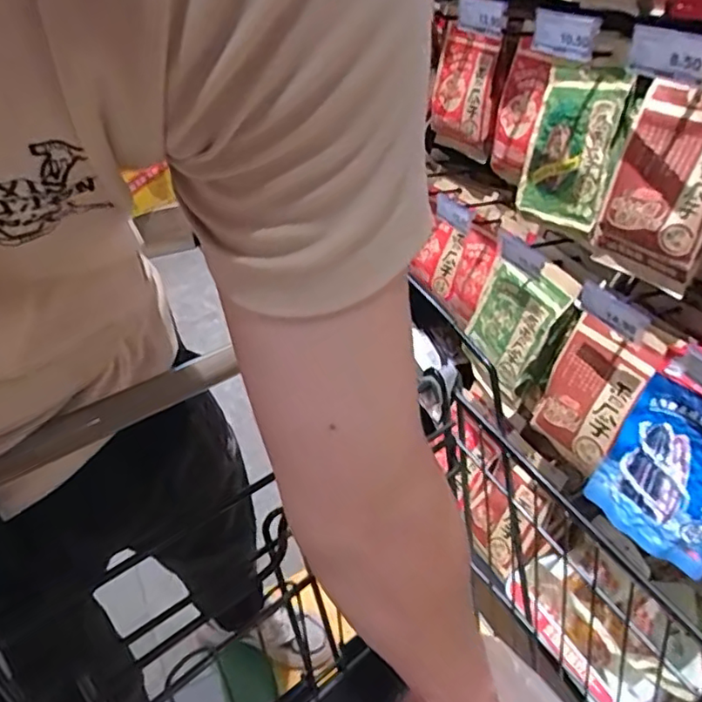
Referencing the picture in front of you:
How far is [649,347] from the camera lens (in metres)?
0.76

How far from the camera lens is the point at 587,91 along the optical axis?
767mm

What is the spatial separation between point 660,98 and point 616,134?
6.8cm

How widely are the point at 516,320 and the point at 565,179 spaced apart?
8.99 inches

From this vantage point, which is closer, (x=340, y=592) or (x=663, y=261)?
(x=340, y=592)

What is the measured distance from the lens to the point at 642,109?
2.224 feet

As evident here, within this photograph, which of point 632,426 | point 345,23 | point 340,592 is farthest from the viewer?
point 632,426

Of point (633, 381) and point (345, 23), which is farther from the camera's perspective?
point (633, 381)

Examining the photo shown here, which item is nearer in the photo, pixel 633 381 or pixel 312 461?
pixel 312 461

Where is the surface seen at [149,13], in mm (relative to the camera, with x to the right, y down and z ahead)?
(-46, -78, 135)

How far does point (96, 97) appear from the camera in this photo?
0.16 metres

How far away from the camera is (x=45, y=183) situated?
0.619ft

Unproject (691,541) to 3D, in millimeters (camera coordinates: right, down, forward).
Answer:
(420, 234, 713)

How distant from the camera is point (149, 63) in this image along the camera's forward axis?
0.471 feet

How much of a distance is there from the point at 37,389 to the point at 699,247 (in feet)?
2.23

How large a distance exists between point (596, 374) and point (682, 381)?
0.13 m

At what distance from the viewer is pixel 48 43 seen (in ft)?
0.47

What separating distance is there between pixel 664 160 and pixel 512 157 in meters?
0.35

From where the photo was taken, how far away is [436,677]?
37.6 cm

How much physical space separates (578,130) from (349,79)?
733 mm

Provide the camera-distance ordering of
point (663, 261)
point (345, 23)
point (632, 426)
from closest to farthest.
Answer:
point (345, 23) < point (663, 261) < point (632, 426)

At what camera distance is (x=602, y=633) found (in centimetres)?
90.2

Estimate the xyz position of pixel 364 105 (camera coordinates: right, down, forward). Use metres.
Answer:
(0.004, -0.069, 0.163)
